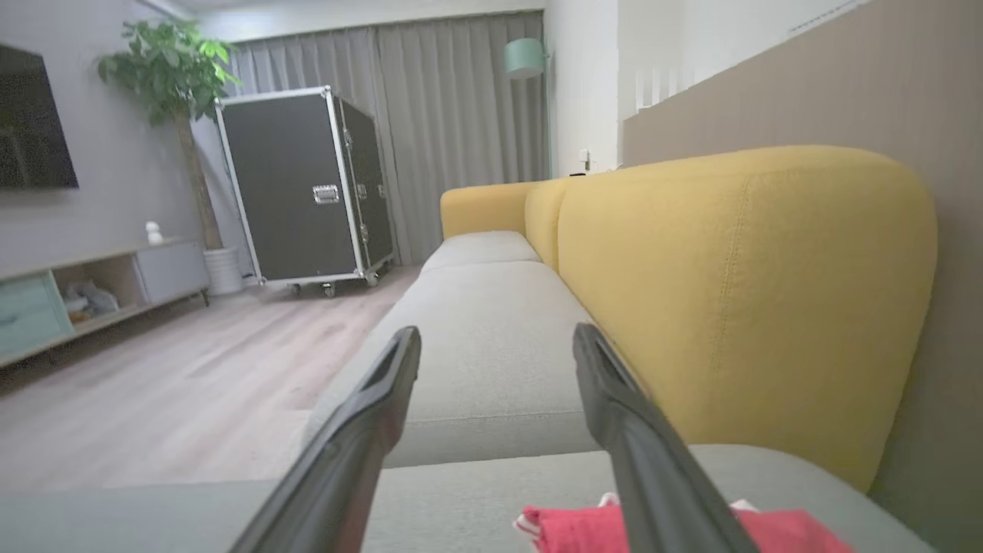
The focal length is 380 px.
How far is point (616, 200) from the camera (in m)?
0.828
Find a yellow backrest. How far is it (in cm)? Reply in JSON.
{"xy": [736, 291], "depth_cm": 46.1}
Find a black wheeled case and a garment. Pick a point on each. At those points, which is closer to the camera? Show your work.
Black wheeled case: at (306, 183), depth ≈ 240.3 cm
Garment: at (573, 528), depth ≈ 21.5 cm
Compare the depths: 21.5 < 240.3
Answer: garment
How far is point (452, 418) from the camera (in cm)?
55.7
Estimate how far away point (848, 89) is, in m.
0.574
